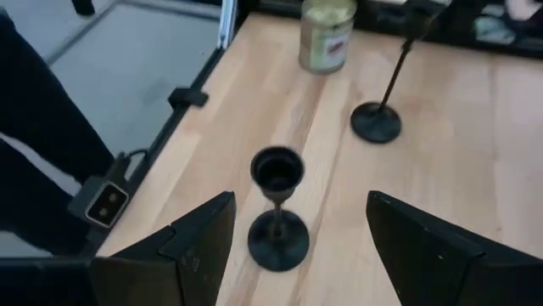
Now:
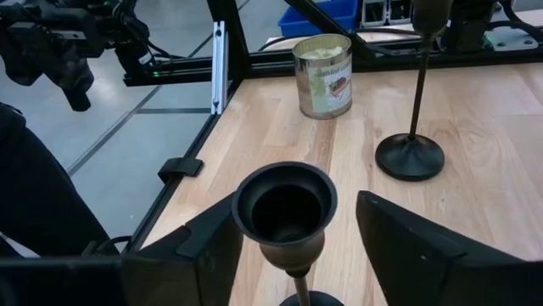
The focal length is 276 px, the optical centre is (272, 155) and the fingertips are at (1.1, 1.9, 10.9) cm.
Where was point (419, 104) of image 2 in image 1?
[394, 81]
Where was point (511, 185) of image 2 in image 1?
[439, 157]
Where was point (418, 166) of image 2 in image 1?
[379, 132]
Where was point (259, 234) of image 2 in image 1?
[260, 183]
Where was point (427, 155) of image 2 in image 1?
[388, 125]
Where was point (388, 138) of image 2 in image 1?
[364, 105]
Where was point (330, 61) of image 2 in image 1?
[333, 26]
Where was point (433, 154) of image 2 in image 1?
[393, 124]
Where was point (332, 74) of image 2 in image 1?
[332, 38]
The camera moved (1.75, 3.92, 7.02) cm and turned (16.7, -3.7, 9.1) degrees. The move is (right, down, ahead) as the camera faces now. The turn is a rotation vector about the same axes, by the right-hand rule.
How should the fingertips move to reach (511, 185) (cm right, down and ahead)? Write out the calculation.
Match in image 1: (439, 157)
Lens distortion: small
With the camera's turn undone = (439, 157) rotated by (-16.7, 3.7, -9.1) degrees = (475, 211)
Disparity in x = 475 − 511 = -36 px
Pixels from centre = 475 − 272 = 203 px
Depth = (focal length × move right − pixels from centre × move ahead) / disparity = (276 × 1.75 − 203 × 7.02) / (-36) = (483 − 1425.06) / (-36) = -942.06 / (-36) = 26.2 cm
Right of the camera ≈ 22.9 cm
Down from the camera ≈ 2.9 cm
Offset = (right, down, depth) − fingertips = (22.9, 2.9, 26.2) − (1.1, 1.9, 10.9) = (21.8, 1.0, 15.3) cm
If I closed now, would that point be between the fingertips? no
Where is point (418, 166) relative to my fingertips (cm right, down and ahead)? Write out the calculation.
Match in image 1: (379, 132)
Lens distortion: small
With the camera's turn undone = (379, 132) rotated by (-16.7, 3.7, -9.1) degrees = (403, 195)
Disparity in y = 195 − 166 = 29 px
Pixels from centre = 195 − 155 = 40 px
Depth = (focal length × move down − pixels from centre × move ahead) / disparity = (276 × 3.92 − 40 × 7.02) / 29 = (1081.92 − 280.8) / 29 = 801.12 / 29 = 27.6 cm
Right of the camera = (x − centre x) × depth / focal length = (418 − 272) × 27.6 / 276 = 14.6 cm
Down from the camera = (y − centre y) × depth / focal length = (166 − 155) × 27.6 / 276 = 1.1 cm
Offset = (right, down, depth) − fingertips = (14.6, 1.1, 27.6) − (1.1, 1.9, 10.9) = (13.5, -0.8, 16.7) cm
If I closed now, would that point be between the fingertips? no
